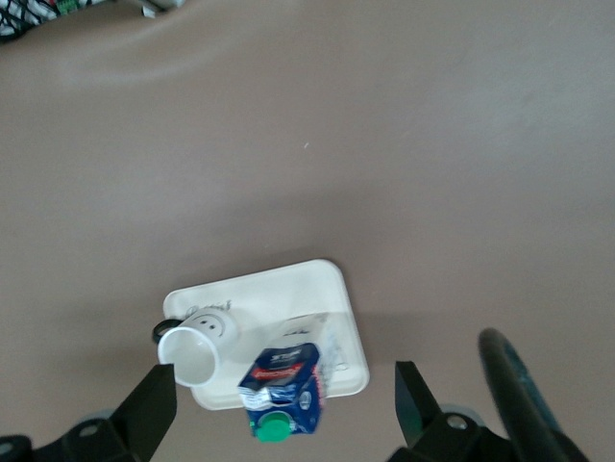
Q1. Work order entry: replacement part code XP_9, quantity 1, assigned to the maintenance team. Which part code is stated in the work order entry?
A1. The code is XP_9.

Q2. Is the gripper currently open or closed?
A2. The gripper is open.

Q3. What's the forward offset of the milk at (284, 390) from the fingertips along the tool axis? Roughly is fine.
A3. Approx. 8 inches

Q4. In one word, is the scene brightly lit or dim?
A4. Dim

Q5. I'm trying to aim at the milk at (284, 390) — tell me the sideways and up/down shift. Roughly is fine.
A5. Left 0 inches; down 5 inches

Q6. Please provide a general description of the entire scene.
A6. A white tray rests on a plain greyish-brown surface, holding a white cup and a blue and white carton with a green cap. Dark gripper parts are visible along the lower edge of the image, and a black mesh-like item is partly visible in the top left corner.

